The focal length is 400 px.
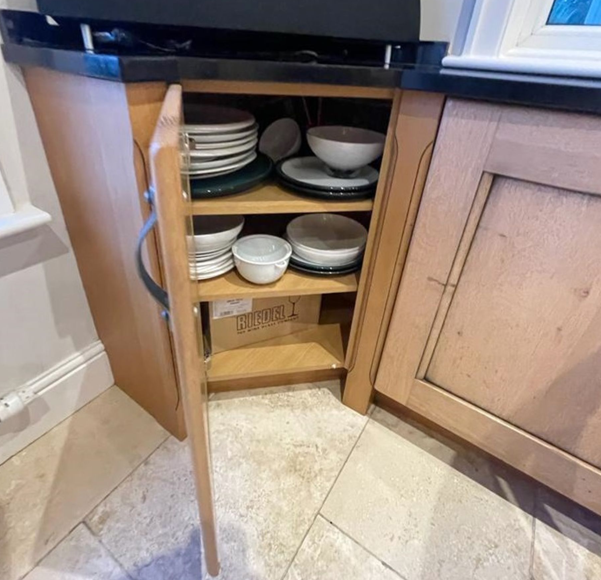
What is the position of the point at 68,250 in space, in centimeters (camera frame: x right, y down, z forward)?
(-55, -9, 95)

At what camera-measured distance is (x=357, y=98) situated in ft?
3.46

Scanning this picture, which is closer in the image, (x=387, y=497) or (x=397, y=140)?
(x=397, y=140)

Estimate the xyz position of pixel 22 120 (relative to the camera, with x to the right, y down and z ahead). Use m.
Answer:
(-0.54, -0.33, 0.77)

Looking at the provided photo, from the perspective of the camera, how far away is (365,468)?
1035mm

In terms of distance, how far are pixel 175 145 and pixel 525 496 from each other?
115 centimetres

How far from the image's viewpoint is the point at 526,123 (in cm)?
62

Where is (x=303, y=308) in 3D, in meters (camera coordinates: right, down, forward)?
(0.01, 0.06, 1.21)

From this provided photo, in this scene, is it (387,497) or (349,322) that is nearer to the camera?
(387,497)

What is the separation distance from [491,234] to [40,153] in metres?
0.91

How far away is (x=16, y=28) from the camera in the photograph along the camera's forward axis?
700 millimetres

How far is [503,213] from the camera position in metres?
0.71

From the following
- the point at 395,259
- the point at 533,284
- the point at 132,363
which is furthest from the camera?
the point at 132,363

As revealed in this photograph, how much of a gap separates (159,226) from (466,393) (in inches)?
32.2

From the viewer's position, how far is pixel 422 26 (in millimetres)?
984

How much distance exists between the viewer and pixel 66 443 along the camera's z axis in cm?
105

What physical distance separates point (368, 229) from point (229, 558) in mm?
871

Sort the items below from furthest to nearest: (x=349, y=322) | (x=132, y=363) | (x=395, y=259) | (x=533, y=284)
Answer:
(x=349, y=322) → (x=132, y=363) → (x=395, y=259) → (x=533, y=284)

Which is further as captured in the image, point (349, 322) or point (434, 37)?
point (349, 322)

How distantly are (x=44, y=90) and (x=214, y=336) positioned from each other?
2.18 feet

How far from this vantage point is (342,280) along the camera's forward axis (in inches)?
39.7

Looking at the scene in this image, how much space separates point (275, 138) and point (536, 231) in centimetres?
72

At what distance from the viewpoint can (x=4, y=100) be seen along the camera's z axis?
729mm
